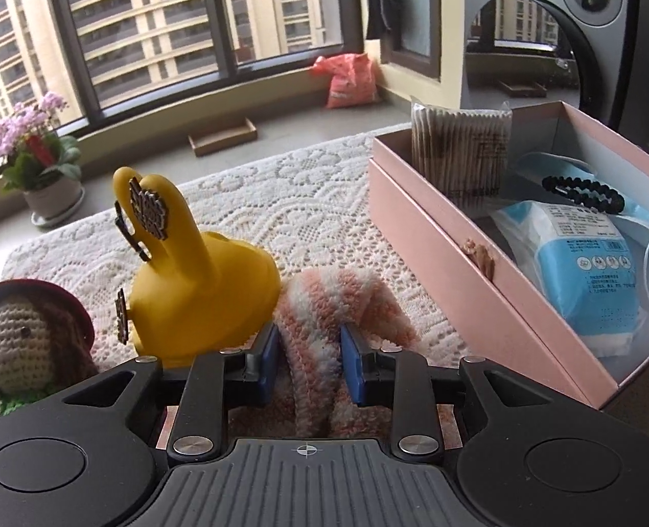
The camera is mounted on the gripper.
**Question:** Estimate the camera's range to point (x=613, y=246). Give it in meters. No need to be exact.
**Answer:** 0.17 m

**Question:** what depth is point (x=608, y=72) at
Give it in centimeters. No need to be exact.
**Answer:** 66 cm

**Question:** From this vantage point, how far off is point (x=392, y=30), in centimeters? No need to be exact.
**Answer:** 149 cm

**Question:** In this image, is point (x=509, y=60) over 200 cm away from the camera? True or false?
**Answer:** False

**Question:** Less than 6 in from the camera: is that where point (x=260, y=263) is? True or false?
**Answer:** False

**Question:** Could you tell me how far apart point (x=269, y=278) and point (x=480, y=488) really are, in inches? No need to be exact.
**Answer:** 6 in

